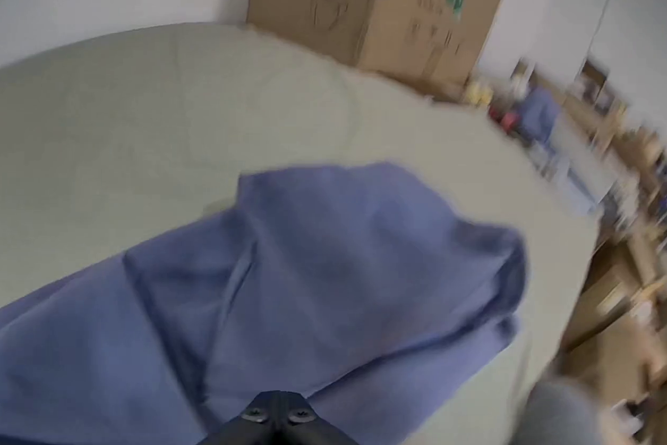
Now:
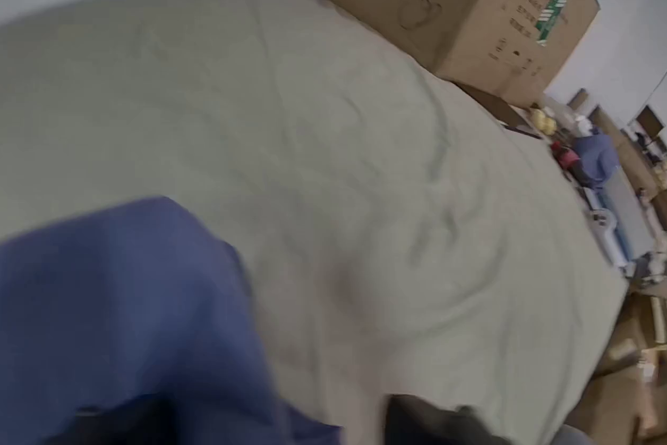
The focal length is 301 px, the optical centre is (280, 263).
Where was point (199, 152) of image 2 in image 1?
[111, 177]
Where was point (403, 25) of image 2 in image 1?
[319, 31]
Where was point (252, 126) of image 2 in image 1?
[159, 146]
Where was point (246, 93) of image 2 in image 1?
[156, 120]
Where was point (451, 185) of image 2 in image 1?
[362, 161]
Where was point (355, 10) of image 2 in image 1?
[275, 27]
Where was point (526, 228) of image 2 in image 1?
[456, 188]
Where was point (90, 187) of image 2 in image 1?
[23, 221]
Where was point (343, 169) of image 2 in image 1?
[242, 166]
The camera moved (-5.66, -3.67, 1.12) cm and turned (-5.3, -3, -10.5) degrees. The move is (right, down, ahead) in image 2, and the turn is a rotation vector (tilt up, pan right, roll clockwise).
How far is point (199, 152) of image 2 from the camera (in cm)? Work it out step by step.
In image 1: (111, 177)
Lens distortion: too large to triangulate
Estimated depth: about 22.4 cm
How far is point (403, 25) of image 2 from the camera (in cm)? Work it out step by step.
In image 1: (319, 31)
Lens distortion: too large to triangulate
Estimated depth: about 53.6 cm
